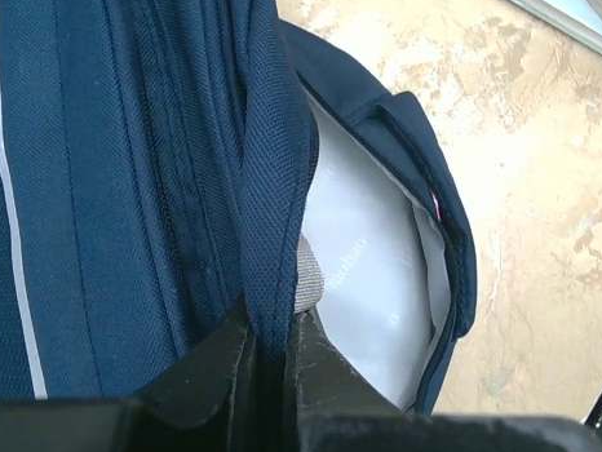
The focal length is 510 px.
please estimate depth for point (587, 174)
(Unit: cm) approx. 36 centimetres
Now determine: point (127, 16) or point (412, 35), which is farther from the camera? point (412, 35)
how far point (509, 118) from point (412, 35)
(Unit: cm) approx. 9 centimetres
How much extra distance from the camera does point (509, 118) have compared with point (235, 317) in cm? approx. 24 centimetres
What's the depth of point (419, 30) in this frame in cm? approx. 36 centimetres
Please determine how far apart point (419, 30) and point (235, 317) are. (Unit: cm) approx. 31 centimetres
need distance point (127, 16) to point (587, 174)
(Unit: cm) approx. 33 centimetres
How far is point (79, 261) from me, looking through this camera in cm? approx. 16 centimetres
